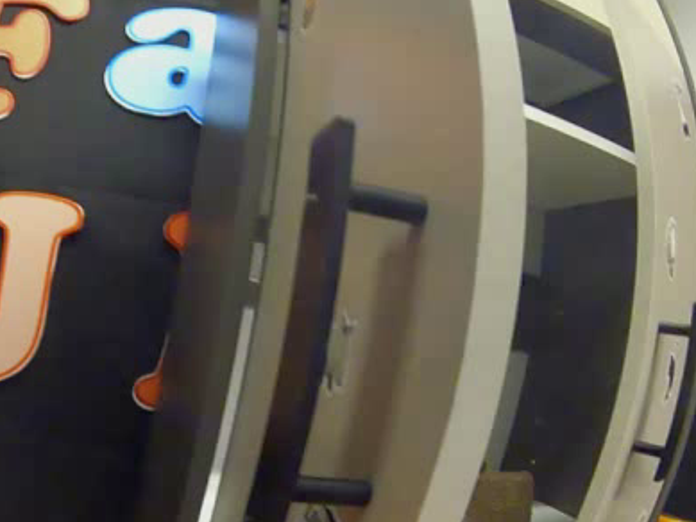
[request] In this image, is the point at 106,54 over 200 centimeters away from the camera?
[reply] No.
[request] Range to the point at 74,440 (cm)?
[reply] 68.6 centimeters.
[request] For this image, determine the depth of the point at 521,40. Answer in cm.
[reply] 65.9 centimeters.
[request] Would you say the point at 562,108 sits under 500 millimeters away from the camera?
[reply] No.
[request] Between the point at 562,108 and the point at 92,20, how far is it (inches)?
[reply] 28.4 inches.
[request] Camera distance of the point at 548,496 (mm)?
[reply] 730 millimeters.
